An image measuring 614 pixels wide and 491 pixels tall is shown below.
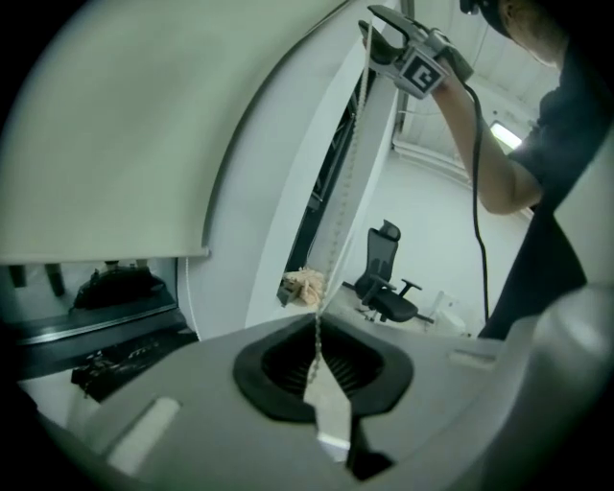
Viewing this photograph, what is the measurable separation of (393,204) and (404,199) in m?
0.18

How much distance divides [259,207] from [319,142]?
16.0cm

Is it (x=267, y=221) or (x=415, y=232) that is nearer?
(x=267, y=221)

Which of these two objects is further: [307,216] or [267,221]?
[307,216]

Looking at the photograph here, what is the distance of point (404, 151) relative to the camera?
5.391 ft

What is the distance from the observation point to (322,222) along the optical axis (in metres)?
0.99

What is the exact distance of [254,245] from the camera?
9.08 inches

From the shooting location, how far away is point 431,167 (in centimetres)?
166.2

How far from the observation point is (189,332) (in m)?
0.31

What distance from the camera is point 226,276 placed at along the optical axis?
0.852 ft

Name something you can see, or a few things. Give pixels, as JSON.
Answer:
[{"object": "bead chain", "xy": [343, 199]}]

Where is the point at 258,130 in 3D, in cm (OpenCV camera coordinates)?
(-9.8, -21.0, 22.1)

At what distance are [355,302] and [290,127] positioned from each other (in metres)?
2.04

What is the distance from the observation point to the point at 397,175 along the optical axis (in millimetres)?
1939

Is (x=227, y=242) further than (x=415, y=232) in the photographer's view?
No

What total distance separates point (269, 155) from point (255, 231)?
0.425 ft

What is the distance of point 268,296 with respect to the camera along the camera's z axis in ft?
0.96

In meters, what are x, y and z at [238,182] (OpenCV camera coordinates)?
(-0.134, -0.112, 0.239)
